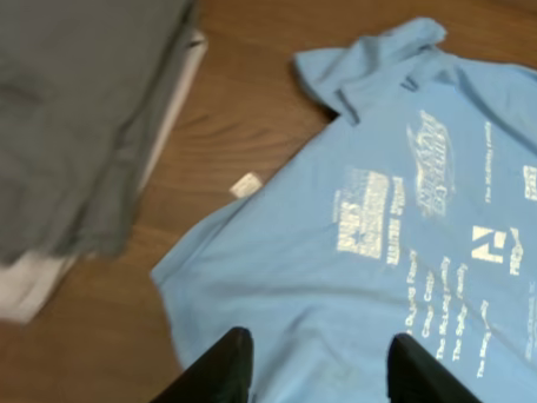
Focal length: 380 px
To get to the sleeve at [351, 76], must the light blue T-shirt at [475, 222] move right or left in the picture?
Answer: left
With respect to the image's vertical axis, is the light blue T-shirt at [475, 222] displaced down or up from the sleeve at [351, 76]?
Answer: down
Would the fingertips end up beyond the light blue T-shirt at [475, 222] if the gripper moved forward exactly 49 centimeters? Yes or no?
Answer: yes
